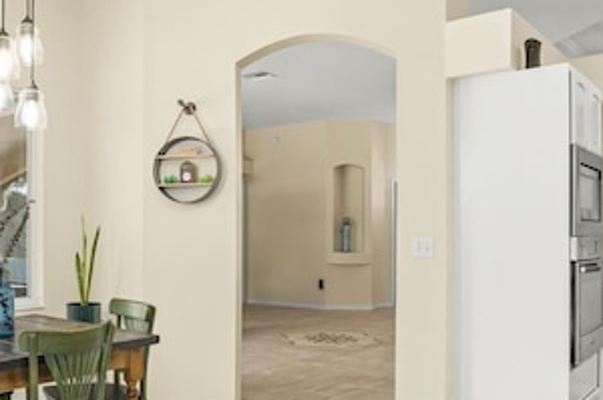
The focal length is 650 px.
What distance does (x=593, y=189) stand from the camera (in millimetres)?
4141

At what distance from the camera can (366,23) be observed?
4.13m

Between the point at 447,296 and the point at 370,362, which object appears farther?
the point at 370,362

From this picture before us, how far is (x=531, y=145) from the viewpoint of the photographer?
3826mm

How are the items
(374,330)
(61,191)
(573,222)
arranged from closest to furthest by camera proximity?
(573,222), (61,191), (374,330)

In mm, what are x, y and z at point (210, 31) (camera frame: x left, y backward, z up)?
(613, -4307, 1095)

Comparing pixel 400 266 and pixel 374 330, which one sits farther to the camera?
pixel 374 330

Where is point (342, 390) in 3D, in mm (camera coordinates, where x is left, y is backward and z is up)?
(-293, -4968, -1446)

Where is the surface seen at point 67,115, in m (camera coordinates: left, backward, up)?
(1.70, -4.58, 0.61)

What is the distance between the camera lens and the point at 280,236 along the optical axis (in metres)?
10.5

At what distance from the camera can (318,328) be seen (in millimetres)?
8153

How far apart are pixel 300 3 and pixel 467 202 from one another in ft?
5.19

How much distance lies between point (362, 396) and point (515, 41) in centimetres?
257

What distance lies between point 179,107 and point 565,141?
2264 mm

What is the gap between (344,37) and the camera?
164 inches

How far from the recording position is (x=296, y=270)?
10282 mm

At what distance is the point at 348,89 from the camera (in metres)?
8.15

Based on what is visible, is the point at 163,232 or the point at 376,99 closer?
the point at 163,232

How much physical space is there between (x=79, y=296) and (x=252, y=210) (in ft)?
20.9

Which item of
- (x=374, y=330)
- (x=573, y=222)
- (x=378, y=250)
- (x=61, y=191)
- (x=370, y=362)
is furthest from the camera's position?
(x=378, y=250)

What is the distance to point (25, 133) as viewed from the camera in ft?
14.9

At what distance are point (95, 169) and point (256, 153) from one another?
6236 millimetres

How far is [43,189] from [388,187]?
7031 mm
